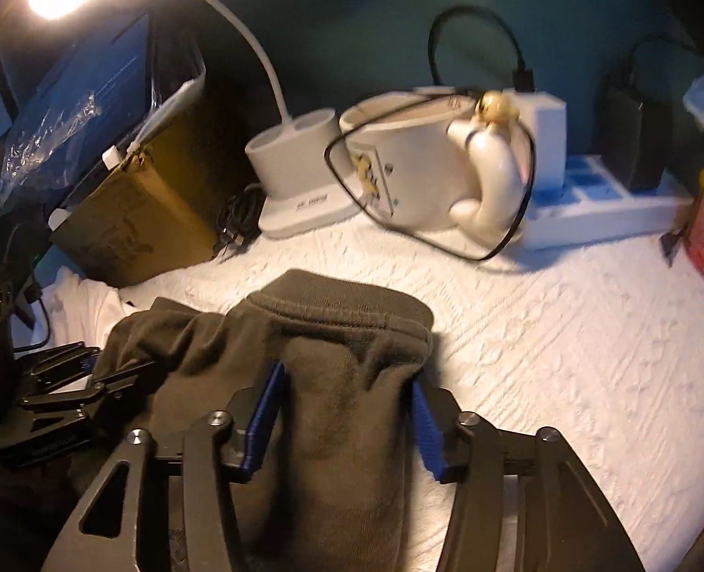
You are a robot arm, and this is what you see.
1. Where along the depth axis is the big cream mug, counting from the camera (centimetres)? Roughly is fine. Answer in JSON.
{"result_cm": 16}
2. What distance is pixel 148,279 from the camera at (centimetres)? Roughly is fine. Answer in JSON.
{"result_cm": 27}
